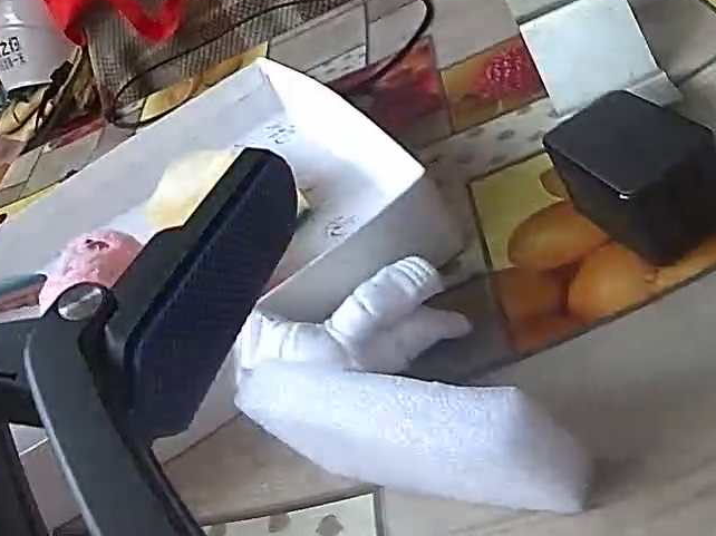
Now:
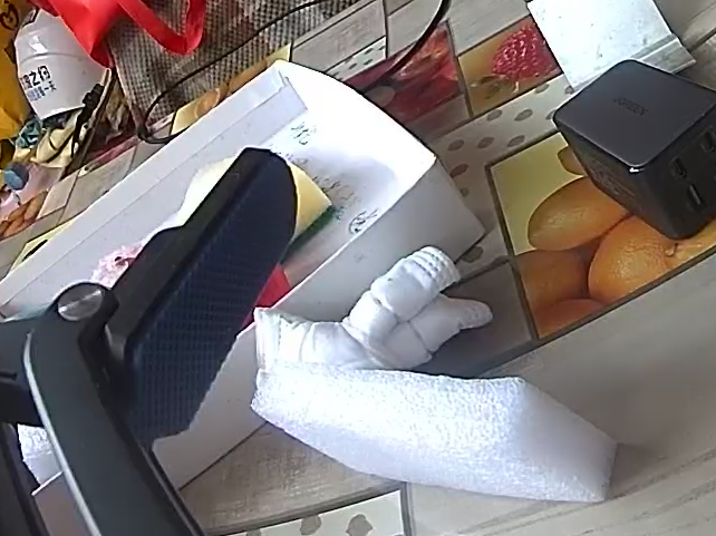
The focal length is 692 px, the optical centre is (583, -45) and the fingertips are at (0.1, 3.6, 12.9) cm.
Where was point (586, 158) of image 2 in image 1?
[571, 182]
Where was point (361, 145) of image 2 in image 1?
[343, 150]
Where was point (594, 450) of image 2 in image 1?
[575, 463]
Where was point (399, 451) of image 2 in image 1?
[382, 454]
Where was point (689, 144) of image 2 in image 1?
[678, 175]
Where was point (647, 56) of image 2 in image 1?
[635, 87]
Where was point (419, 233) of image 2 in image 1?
[404, 242]
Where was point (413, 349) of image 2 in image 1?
[392, 355]
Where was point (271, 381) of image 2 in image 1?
[254, 379]
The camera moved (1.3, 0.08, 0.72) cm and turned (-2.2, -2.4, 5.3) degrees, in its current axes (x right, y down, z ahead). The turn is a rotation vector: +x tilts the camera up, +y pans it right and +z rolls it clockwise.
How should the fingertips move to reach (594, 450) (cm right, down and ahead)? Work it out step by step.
Same point in image 1: (575, 463)
Lens distortion: too large to triangulate
Estimated depth ≈ 13.6 cm
Right of the camera ≈ 0.3 cm
Down from the camera ≈ 12.0 cm
From the fingertips = (right, down, depth) - fingertips = (0.3, 12.0, 13.6) - (0.1, 3.6, 12.9) = (0.2, 8.4, 0.7) cm
If I closed now, would that point be between the fingertips? no
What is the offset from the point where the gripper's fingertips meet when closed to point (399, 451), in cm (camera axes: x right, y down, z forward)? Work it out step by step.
Same point in image 1: (382, 454)
Lens distortion: too large to triangulate
Estimated depth ≈ 12.8 cm
Right of the camera ≈ -4.4 cm
Down from the camera ≈ 11.7 cm
From the fingertips = (right, down, depth) - fingertips = (-4.4, 11.7, 12.8) - (0.1, 3.6, 12.9) = (-4.5, 8.1, -0.1) cm
If I closed now, would that point be between the fingertips? no
